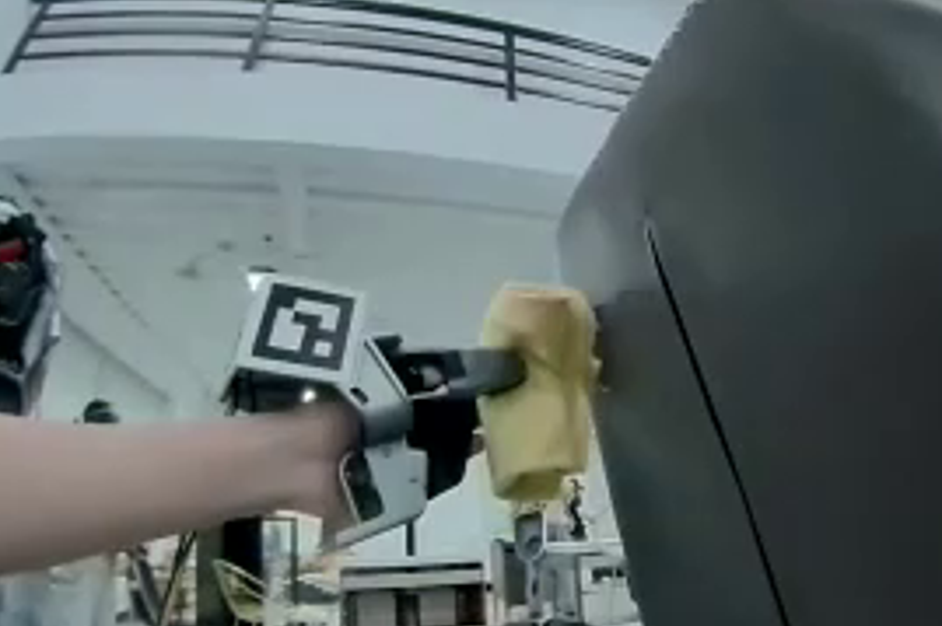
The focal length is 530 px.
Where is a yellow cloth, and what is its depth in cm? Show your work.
Location: (544, 400)
Edge pixels: (528, 509), (546, 286)
Apparent span = √((546 − 528)² + (509 − 286)²) = 224 px
Physical span ≈ 16.8 cm
Depth = focal length × physical span / apparent span = 530 × 16.8 / 224 = 39.8 cm
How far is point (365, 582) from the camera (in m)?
1.856
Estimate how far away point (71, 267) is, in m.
3.290
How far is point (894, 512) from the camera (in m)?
0.176
